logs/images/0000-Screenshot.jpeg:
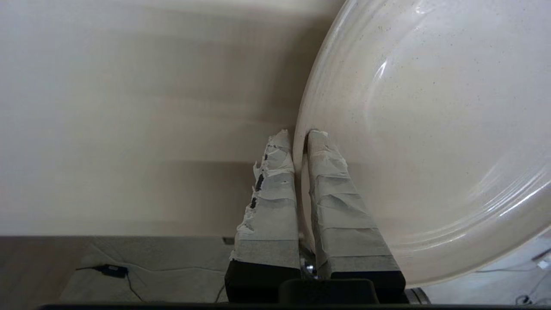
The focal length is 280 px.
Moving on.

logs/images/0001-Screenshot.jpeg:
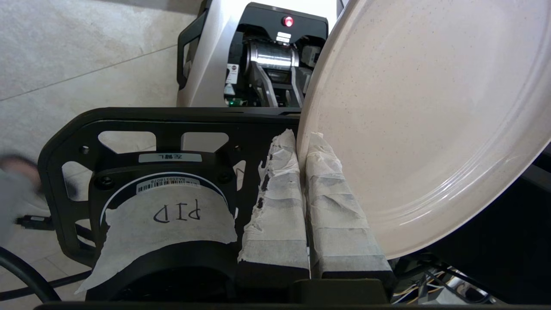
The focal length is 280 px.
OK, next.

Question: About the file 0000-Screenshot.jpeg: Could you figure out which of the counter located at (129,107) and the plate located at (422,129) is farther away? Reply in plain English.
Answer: Between the plate located at (422,129) and the counter located at (129,107), the one that lies farther from the camera is the plate.

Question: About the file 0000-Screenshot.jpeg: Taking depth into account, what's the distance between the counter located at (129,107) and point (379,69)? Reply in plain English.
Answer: distance from the counter located at (129,107) to point (379,69) is roughly 12.9 centimeters

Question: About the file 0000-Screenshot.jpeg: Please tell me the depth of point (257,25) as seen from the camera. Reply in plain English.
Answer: The depth of point (257,25) is 12.5 centimeters.

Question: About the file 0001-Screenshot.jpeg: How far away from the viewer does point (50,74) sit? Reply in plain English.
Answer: Point (50,74) is at a depth of 88.9 centimeters.

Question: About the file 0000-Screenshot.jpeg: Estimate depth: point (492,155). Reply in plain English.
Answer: Along the camera's viewing axis, point (492,155) is 20.0 centimeters out.

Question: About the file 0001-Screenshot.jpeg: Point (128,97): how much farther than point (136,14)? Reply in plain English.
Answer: The extra depth of point (128,97) over point (136,14) is 13.3 centimeters.

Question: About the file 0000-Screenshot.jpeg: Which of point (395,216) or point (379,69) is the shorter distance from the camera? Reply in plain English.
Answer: Weighing point (395,216) against point (379,69) for camera distance, the nearer is point (379,69).

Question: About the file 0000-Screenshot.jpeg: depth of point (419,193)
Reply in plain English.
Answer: From the lens, point (419,193) is about 20.3 centimeters away.

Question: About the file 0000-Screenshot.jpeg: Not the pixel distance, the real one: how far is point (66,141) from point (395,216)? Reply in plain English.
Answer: As the crow flies, point (66,141) to point (395,216) is 21.0 centimeters.

